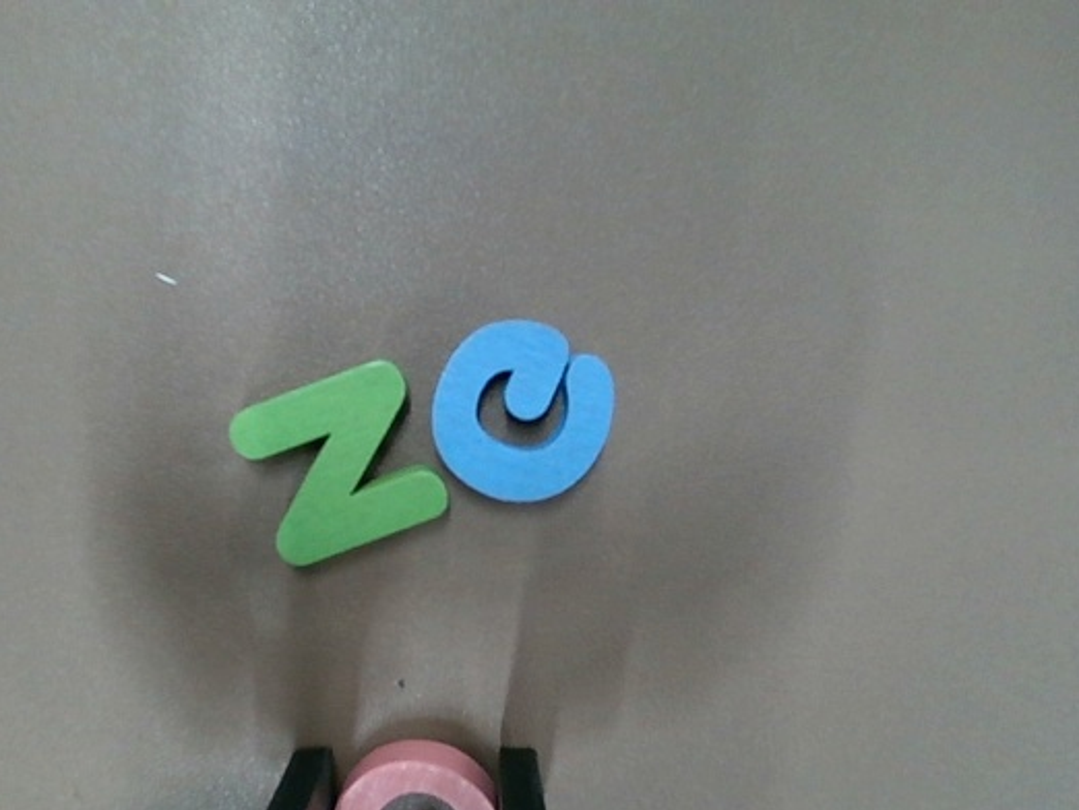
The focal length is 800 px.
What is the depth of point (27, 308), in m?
0.139
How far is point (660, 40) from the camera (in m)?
0.138
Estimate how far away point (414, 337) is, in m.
0.145
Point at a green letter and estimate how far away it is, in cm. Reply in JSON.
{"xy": [348, 412], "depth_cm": 13.8}
